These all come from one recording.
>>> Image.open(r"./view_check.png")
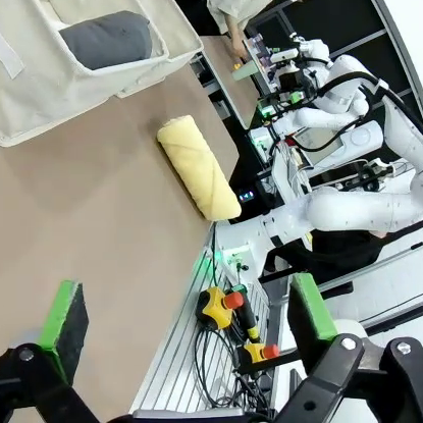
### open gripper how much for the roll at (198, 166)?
8 centimetres.

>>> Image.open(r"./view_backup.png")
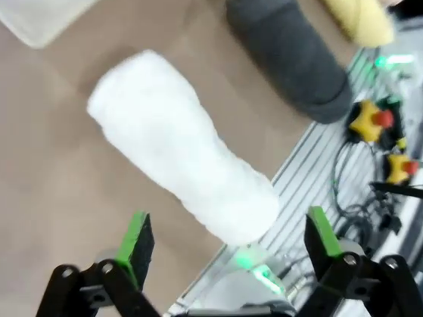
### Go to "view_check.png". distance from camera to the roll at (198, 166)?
70 centimetres.

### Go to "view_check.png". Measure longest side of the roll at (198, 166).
22 centimetres.

